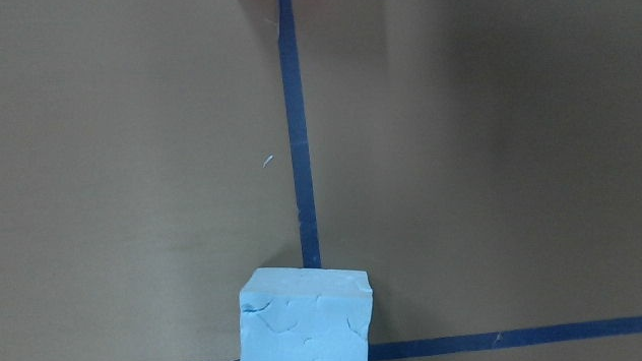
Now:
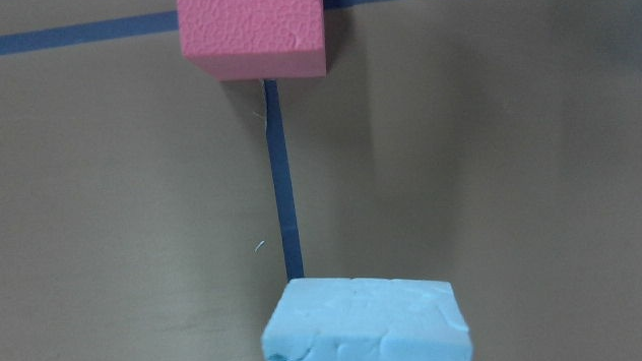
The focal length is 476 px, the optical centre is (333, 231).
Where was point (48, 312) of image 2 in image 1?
[45, 228]
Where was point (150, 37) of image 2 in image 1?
out of view
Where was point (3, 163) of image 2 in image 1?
[6, 67]
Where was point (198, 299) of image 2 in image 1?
[202, 217]
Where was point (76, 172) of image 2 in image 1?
[81, 77]
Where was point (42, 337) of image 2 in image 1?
[38, 255]
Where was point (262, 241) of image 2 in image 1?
[271, 156]
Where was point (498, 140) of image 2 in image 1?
[515, 55]
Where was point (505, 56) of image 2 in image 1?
out of view
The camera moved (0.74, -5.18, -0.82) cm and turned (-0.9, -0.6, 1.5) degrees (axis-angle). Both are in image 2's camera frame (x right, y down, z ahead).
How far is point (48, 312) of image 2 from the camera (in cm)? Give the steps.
Match in image 1: (45, 228)
Lens distortion: small
With the camera's turn undone = (45, 228) rotated by (0.9, 0.6, -1.5) degrees = (52, 228)
Parallax in y = 228 - 312 = -84 px
Pixels from centre = 228 - 231 = -3 px
Depth = (focal length * move down - pixels from centre * move ahead) / parallax = (476 * (-5.18) - (-3) * (-0.82)) / (-84) = (-2465.68 - 2.46) / (-84) = -2468.14 / (-84) = 29.4 cm
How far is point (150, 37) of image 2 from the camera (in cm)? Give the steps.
Match in image 1: out of view, so can't triangulate
Depth by eye ≈ 25.3 cm
